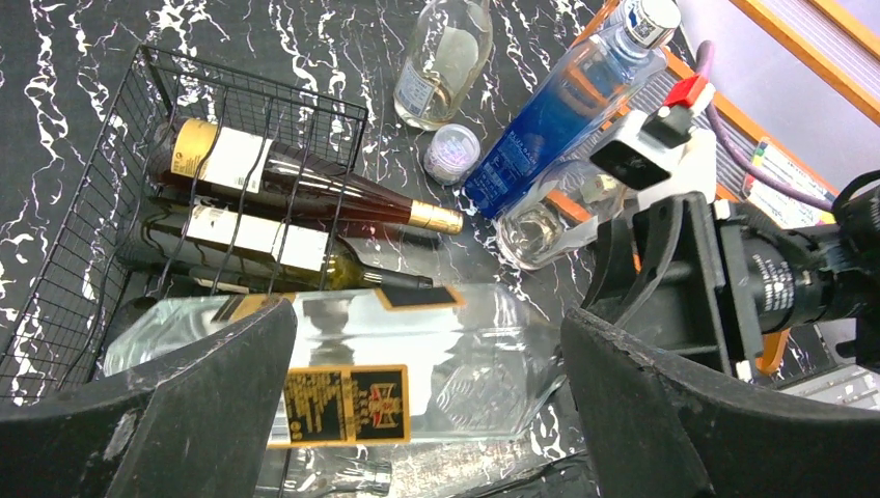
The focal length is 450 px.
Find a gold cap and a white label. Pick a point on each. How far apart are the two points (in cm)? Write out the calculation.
Gold cap: pixel (435, 218), depth: about 50.4 cm
White label: pixel (413, 90), depth: about 53.7 cm
Offset across the image: about 15.8 cm
Depth offset = 53.7 - 50.4 = 3.3 cm
Distance = sqrt(offset across the image^2 + depth offset^2) = sqrt(15.8^2 + 3.3^2) = 16.1 cm
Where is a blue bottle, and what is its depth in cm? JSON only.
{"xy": [609, 64], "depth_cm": 34.3}
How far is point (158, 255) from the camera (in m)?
0.400
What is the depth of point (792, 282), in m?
0.232
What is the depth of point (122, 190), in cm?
47.0
